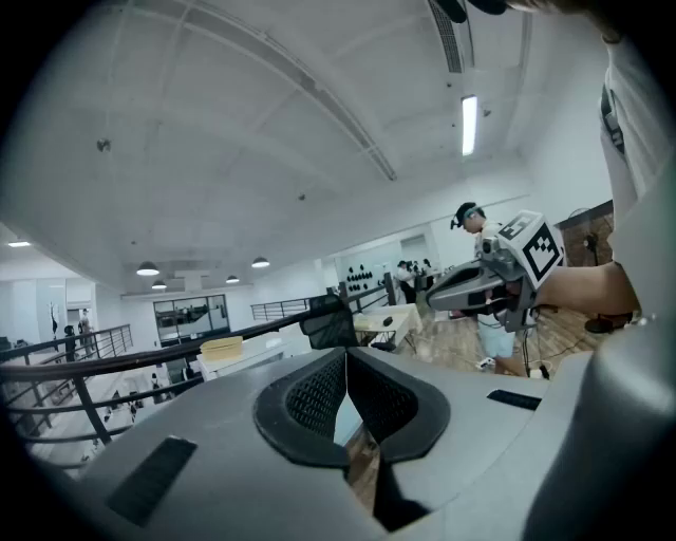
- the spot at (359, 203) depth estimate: 3.83m
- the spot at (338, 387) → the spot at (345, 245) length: 4.00m
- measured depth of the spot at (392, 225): 3.56m
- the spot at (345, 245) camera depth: 4.03m
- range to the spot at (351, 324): 1.48m
